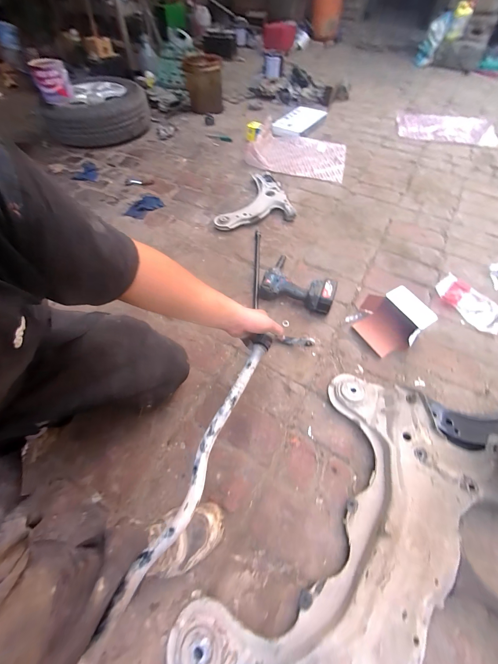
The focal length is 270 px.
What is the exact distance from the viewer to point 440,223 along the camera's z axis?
1179 mm

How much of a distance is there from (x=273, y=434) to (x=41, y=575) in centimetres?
51.6

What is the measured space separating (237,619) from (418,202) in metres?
1.570

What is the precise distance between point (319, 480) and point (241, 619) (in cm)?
28.9

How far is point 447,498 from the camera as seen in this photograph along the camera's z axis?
57.3cm

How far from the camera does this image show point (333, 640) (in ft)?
1.527

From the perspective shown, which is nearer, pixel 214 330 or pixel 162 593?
pixel 162 593

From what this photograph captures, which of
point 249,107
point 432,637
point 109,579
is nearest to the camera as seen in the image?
point 109,579

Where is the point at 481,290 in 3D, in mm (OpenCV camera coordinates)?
(815, -145, 965)

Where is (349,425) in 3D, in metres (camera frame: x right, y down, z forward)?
(0.260, 0.241, 0.712)

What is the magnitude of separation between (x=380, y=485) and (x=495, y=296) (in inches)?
31.76

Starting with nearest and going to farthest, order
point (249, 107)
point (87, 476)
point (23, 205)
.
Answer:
point (23, 205)
point (87, 476)
point (249, 107)

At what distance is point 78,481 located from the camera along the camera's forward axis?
2.096 ft

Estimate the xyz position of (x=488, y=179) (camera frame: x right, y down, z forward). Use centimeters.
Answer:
(118.3, -75.0, 135.3)

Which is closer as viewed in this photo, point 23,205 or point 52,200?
point 23,205

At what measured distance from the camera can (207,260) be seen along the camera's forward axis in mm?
1083

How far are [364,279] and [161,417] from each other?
0.827 metres

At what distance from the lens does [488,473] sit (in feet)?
1.930

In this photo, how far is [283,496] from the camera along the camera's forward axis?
0.631 meters

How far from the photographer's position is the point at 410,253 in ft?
3.466

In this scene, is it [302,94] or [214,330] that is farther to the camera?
[302,94]

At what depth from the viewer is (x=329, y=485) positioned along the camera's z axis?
2.111ft

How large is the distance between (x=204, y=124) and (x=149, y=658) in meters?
2.346
